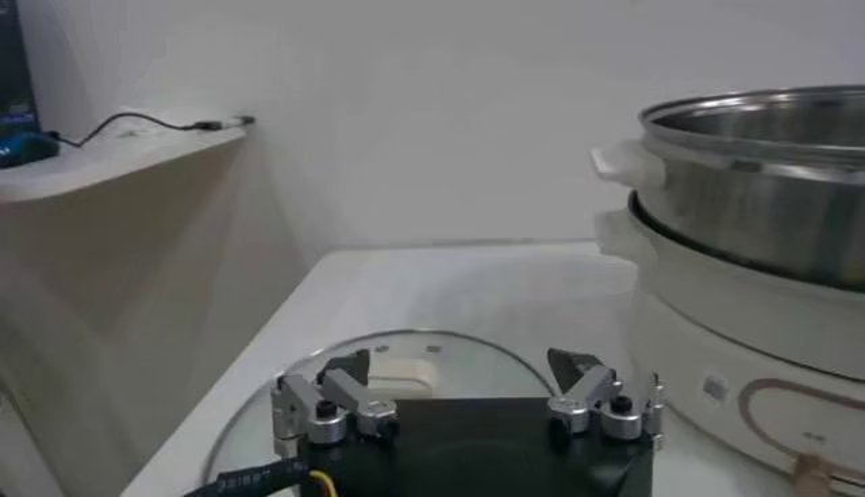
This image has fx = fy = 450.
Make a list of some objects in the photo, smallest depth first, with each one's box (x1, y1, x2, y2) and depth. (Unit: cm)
- stainless steel steamer pot: [592, 86, 865, 292], 23.6 cm
- white electric cooker: [596, 196, 865, 496], 26.9 cm
- glass pot lid: [203, 331, 554, 483], 33.8 cm

